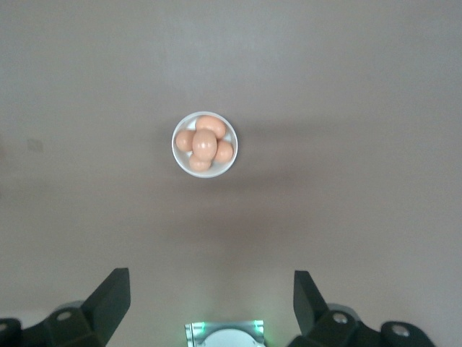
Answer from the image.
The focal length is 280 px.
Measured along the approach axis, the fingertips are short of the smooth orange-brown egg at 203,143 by thirty-three centimetres.
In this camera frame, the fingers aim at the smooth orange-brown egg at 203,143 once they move up.
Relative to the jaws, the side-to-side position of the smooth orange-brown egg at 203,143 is four centimetres left.
